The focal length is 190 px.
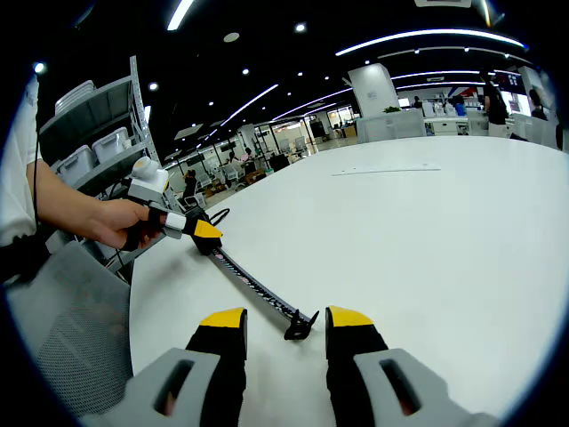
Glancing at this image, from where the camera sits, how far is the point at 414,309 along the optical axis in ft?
0.34

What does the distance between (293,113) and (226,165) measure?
2509 millimetres

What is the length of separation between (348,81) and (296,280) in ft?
19.79

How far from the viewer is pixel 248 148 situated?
5191mm

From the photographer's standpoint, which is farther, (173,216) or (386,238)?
(173,216)

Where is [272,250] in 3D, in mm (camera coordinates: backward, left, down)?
(-258, 21, 42)

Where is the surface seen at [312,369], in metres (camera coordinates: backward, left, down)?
(-0.096, -0.017, 0.100)

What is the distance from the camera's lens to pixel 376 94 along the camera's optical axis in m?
3.70

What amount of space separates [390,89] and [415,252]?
5.33 meters

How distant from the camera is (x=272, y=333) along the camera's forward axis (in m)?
0.14

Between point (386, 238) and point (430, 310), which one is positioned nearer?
point (430, 310)

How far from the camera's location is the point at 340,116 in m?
4.95

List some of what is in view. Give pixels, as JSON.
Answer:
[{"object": "grey chair", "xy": [80, 329]}]

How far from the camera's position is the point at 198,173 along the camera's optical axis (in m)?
5.07

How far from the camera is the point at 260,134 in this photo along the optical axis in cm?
516.4

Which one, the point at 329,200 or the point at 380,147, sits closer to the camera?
the point at 329,200

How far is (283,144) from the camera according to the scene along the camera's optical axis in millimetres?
5183

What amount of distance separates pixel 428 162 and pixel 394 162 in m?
0.10
